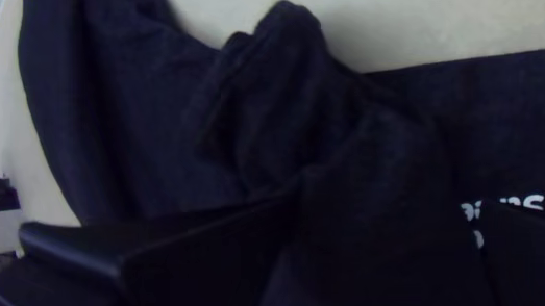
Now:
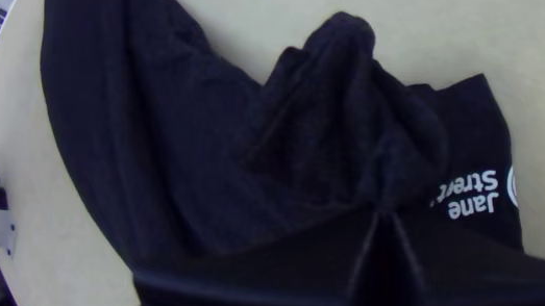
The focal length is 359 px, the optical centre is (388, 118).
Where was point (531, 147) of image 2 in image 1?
out of view
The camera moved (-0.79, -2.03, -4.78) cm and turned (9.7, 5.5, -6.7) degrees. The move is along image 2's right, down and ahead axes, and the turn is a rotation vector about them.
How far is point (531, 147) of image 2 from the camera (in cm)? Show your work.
Match in image 1: out of view, so can't triangulate
Estimated depth ~ 17.6 cm
